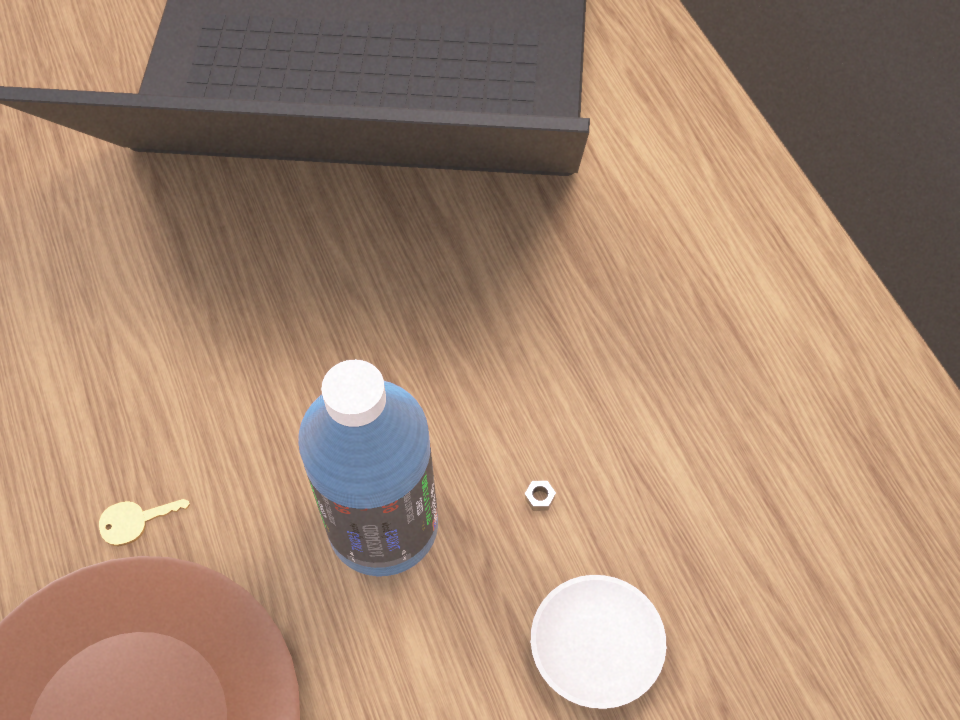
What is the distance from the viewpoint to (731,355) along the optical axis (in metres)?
0.758

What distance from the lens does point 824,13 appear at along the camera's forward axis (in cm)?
96.1

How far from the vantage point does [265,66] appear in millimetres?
877

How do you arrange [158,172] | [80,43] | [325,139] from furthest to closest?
1. [80,43]
2. [158,172]
3. [325,139]

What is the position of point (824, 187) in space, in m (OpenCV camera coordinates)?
(0.317, -0.159, 1.056)

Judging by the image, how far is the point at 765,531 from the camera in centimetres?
69.5

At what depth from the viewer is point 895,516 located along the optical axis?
699 millimetres

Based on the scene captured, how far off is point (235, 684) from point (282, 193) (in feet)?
1.165

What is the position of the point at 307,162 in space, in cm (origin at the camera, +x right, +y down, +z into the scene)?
(-12.7, -14.5, 84.5)

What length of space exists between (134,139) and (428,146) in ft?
0.705

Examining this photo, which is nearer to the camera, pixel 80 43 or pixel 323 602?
pixel 323 602

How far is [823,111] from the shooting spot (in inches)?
39.92

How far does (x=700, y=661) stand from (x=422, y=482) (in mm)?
195

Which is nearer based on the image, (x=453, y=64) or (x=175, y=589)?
(x=175, y=589)

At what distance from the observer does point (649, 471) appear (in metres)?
0.716

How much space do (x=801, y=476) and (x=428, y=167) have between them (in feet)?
1.122

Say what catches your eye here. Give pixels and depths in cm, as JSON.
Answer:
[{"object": "bottle", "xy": [370, 470], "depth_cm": 57.4}, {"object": "nut", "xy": [543, 488], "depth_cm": 70.5}]

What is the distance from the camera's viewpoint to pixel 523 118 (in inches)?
24.58
